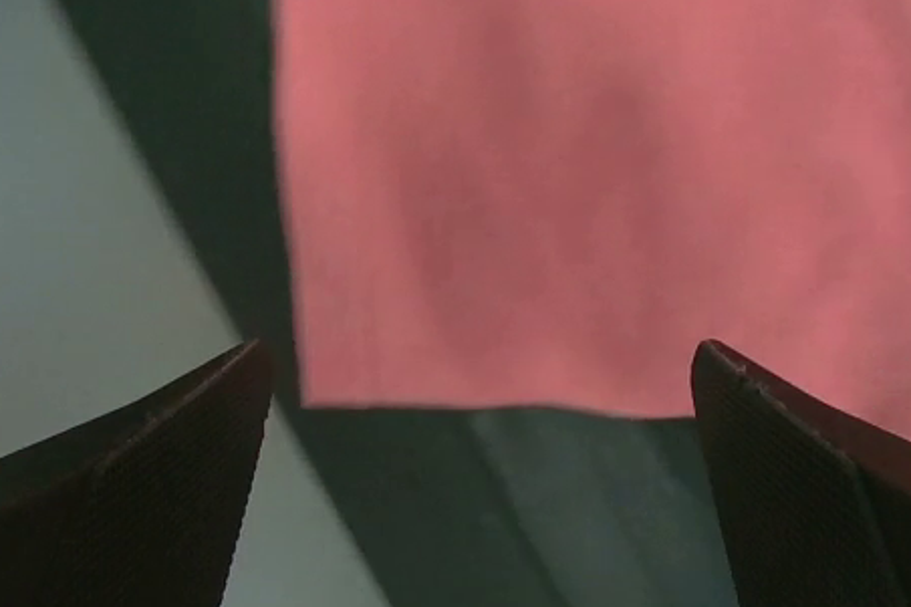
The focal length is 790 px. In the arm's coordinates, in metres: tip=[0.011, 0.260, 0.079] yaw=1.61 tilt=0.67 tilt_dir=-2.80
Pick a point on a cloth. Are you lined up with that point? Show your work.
Cloth: at (672, 57)
Going straight down, the gripper lands at: (538, 275)
Gap right in the image: about 0.032 m
Gap up in the image: about 0.056 m
Image right, in the arm's axes = (cos(yaw), sin(yaw)) = (cos(1.61), sin(1.61)) = (-0.039, 0.999)
Image up, in the arm's axes = (-sin(yaw), cos(yaw)) = (-0.999, -0.039)
Move = gap right * image right + gap up * image up = 0.032 * (-0.039, 0.999) + 0.056 * (-0.999, -0.039) = (-0.057, 0.030) m
Target = tip + move = (0.011, 0.260) + (-0.057, 0.030) = (-0.046, 0.290) m
Distance to move = sqrt((-0.057)^2 + 0.030^2) = 0.064 m
Lined up (within 0.02 m)? 0.064 >= 0.02, so no
